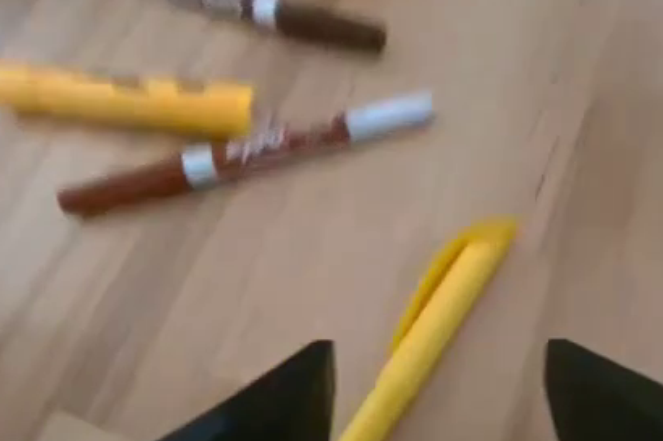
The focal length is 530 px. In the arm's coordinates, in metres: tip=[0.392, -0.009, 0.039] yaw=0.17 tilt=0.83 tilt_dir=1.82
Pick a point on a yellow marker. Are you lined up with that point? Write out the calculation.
Yellow marker: at (418, 344)
Where the gripper would land if it went straight down: (447, 415)
Offset right in the image ≈ -0.007 m
Offset up in the image ≈ 0.017 m
Image right, in the arm's axes = (cos(yaw), sin(yaw)) = (cos(0.17), sin(0.17)) = (0.986, 0.169)
Image up, in the arm's axes = (-sin(yaw), cos(yaw)) = (-0.169, 0.986)
Move = offset right * image right + offset up * image up = -0.007 * (0.986, 0.169) + 0.017 * (-0.169, 0.986) = (-0.010, 0.016) m
New position = tip + move = (0.392, -0.009) + (-0.010, 0.016) = (0.382, 0.007) m
Distance to move = sqrt((-0.010)^2 + 0.016^2) = 0.019 m
Lined up (within 0.02 m)? 0.019 < 0.02, so yes
